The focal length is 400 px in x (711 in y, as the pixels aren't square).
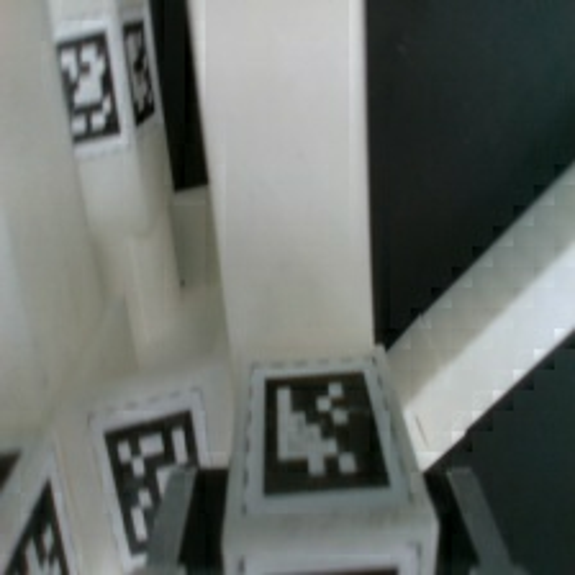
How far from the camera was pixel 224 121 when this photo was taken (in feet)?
0.28

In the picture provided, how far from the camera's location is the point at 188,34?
166mm

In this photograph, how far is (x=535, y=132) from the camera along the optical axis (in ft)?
0.57

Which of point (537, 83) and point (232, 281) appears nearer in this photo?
point (232, 281)

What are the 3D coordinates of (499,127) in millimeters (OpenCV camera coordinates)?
(89, -37, 174)

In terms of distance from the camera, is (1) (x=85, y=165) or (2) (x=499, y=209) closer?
(1) (x=85, y=165)

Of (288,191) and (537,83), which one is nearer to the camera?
(288,191)

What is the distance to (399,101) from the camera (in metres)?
0.17

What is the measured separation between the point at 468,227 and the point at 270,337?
12.5 centimetres

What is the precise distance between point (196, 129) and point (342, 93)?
104mm

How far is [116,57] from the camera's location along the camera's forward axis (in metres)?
0.15

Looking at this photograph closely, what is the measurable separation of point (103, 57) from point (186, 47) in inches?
1.23

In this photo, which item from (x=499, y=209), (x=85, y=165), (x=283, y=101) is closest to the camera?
(x=283, y=101)

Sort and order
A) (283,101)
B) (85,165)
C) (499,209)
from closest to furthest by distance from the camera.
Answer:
(283,101) < (85,165) < (499,209)

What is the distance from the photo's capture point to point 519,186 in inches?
7.06

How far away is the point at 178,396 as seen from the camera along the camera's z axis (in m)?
0.10

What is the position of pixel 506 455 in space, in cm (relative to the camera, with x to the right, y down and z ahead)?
(11.0, 5.0, 20.9)

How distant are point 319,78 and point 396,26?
96 mm

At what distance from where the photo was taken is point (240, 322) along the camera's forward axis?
9.3 centimetres

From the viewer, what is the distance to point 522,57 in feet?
0.55

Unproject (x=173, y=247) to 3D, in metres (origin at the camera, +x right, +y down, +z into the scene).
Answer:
(-0.053, -0.009, 0.183)

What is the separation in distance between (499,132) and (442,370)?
6.4 cm
